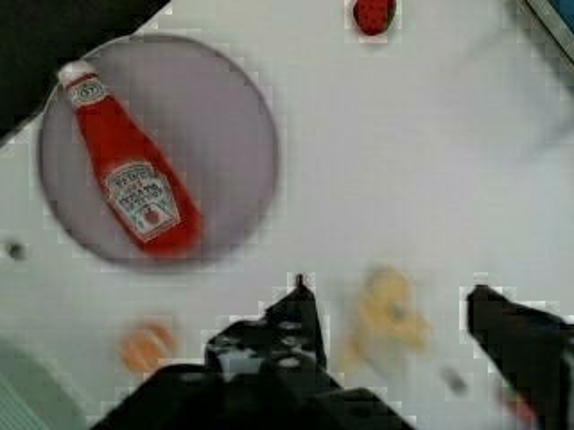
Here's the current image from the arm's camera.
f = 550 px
How much distance separates the camera from the spot seen at 388,314? No need to be exact. Answer in a sentence.
The spot seen at 388,314 sits 59 centimetres from the camera.
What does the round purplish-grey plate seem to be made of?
Probably plastic
I need to know: is the spot at 287,133 over 90 centimetres from the camera? True or false?
False.
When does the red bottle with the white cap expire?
I can't tell its expiry date from this photo.
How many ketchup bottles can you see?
Just one
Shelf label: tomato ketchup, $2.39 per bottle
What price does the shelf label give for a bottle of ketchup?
$2.39
